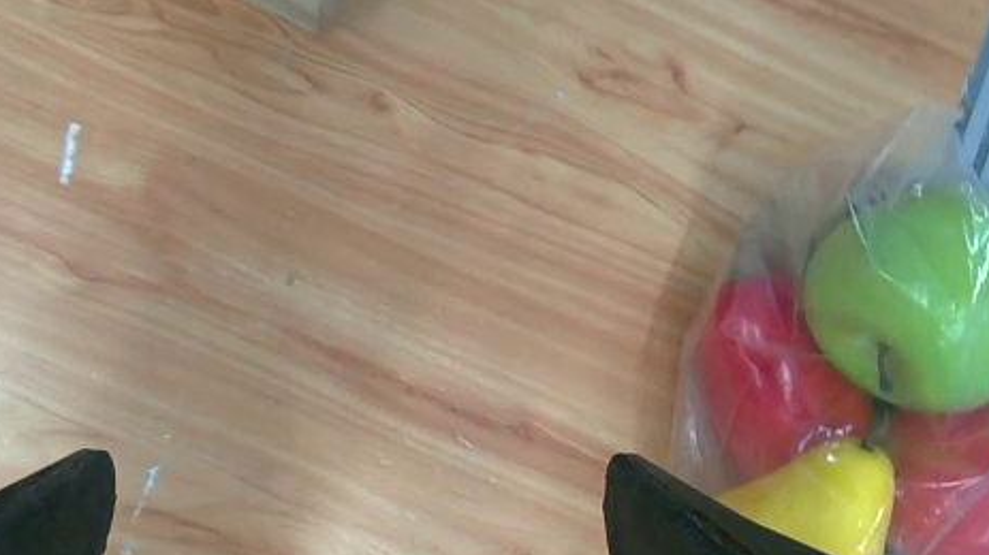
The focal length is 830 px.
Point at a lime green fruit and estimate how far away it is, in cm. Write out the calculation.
Pixel: (936, 295)
Endpoints: (887, 397), (986, 199)
Apparent size = sqrt((986 - 887)**2 + (397 - 199)**2) = 221 px
True size ~ 7.3 cm
Depth = focal length * true size / apparent size = 830 * 7.3 / 221 = 27.4 cm
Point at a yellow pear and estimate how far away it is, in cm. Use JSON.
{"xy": [827, 500], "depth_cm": 29.9}
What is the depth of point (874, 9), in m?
0.401
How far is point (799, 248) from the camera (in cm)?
31.3
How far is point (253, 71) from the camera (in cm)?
36.2
